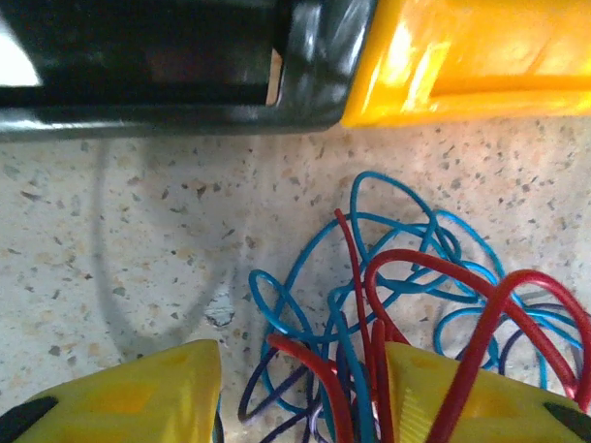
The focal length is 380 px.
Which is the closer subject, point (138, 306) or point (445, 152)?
point (138, 306)

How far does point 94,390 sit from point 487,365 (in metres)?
0.117

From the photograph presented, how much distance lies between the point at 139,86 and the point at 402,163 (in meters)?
0.080

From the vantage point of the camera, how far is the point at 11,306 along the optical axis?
87mm

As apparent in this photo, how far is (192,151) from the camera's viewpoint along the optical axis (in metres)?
0.098

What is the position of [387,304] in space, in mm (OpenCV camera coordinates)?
(27, 25, 113)

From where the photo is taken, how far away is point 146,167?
9.5cm

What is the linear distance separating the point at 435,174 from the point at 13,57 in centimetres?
10.8

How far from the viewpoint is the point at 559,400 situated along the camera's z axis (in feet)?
0.210

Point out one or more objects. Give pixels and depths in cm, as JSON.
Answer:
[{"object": "speckled table", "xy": [127, 234], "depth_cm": 9.4}, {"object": "yellow bin", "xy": [466, 79], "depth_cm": 7.8}]

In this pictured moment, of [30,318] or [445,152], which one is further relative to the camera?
[445,152]

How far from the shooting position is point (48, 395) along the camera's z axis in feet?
0.215

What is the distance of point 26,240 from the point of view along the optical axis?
87mm

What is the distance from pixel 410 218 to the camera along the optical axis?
0.117 metres

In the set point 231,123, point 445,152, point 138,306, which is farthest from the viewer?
point 445,152

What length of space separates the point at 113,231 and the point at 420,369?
0.077m

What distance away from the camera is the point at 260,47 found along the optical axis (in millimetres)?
62

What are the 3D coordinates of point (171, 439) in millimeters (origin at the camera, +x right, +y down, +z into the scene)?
(-23, 40, 68)
